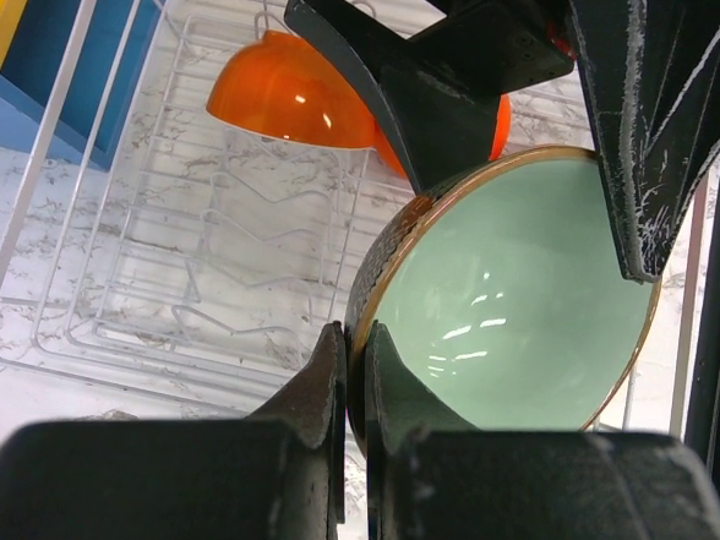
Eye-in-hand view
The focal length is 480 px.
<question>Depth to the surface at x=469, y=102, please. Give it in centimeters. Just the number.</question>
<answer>21</answer>
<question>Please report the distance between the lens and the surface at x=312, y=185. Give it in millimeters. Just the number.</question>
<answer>401</answer>
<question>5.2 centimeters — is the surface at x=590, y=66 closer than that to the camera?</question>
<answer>no</answer>
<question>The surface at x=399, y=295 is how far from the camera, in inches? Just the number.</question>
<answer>6</answer>
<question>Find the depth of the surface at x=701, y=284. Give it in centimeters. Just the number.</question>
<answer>40</answer>
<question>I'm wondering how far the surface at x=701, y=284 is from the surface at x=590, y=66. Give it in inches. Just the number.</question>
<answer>15</answer>
